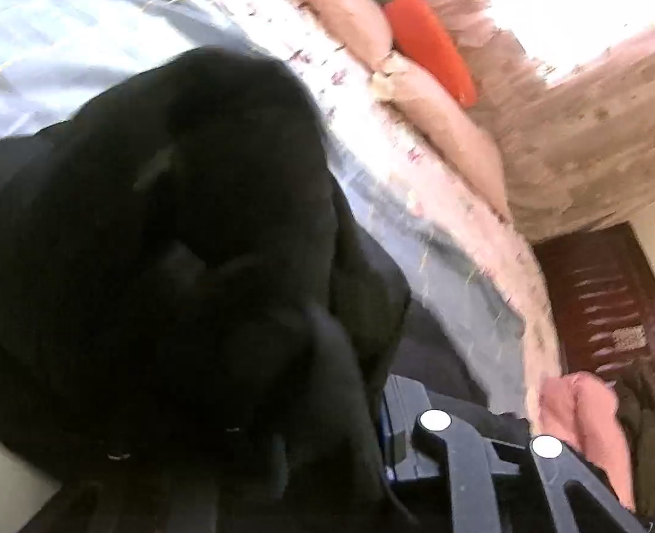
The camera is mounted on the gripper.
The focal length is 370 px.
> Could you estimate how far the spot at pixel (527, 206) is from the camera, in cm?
145.8 centimetres.
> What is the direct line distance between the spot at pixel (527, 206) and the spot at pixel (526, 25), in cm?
78.8 centimetres.
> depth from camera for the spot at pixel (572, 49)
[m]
0.949 metres.
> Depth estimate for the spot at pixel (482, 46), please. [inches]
41.6 inches.
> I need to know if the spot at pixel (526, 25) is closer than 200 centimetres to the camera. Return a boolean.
True
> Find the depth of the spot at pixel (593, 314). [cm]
127.4 centimetres.
